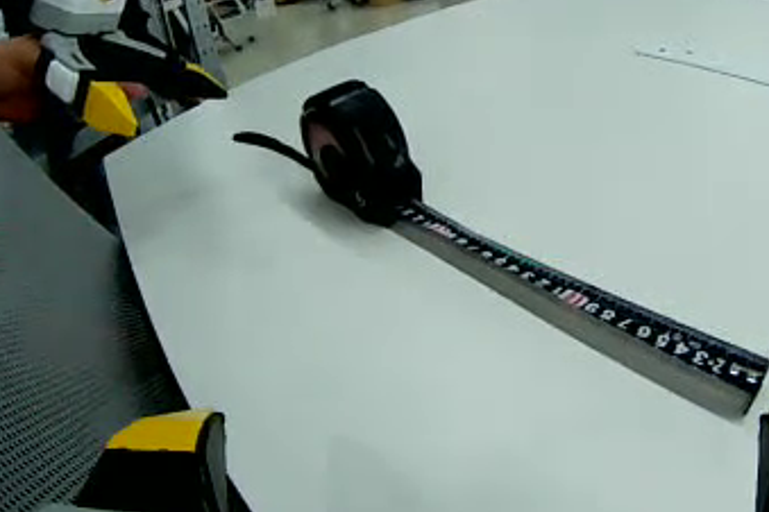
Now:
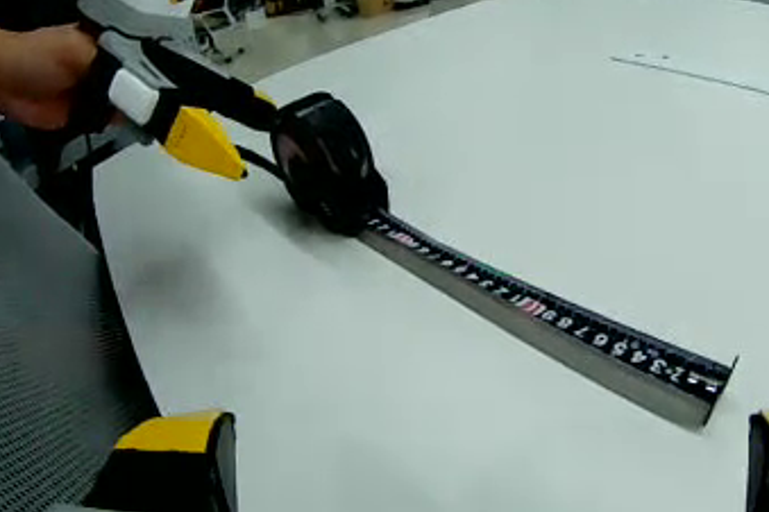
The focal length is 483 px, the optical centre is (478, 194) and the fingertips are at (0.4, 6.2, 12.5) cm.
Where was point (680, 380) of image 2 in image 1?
[722, 371]
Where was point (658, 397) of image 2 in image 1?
[700, 388]
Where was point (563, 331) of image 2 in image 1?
[606, 323]
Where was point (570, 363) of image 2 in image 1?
[612, 354]
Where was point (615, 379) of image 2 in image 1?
[657, 370]
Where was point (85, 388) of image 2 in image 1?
[104, 375]
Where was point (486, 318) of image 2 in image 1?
[526, 308]
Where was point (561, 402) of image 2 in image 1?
[597, 393]
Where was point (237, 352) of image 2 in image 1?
[264, 341]
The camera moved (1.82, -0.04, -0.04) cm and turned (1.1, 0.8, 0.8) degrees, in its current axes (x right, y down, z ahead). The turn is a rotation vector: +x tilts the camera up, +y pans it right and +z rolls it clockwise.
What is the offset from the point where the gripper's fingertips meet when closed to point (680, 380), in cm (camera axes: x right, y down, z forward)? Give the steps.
In image 1: (722, 371)
Lens distortion: too large to triangulate
Estimated depth ≈ 17.8 cm
Right of the camera ≈ 8.4 cm
Down from the camera ≈ 7.7 cm
Offset = (right, down, depth) - fingertips = (8.4, 7.7, 17.8) - (0.4, 6.2, 12.5) = (8.0, 1.5, 5.3) cm
Between the fingers? no
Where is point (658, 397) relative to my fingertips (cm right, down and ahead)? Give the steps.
In image 1: (700, 388)
Lens distortion: too large to triangulate
Estimated depth ≈ 18.5 cm
Right of the camera ≈ 7.8 cm
Down from the camera ≈ 8.8 cm
Offset = (right, down, depth) - fingertips = (7.8, 8.8, 18.5) - (0.4, 6.2, 12.5) = (7.4, 2.6, 6.0) cm
Between the fingers? no
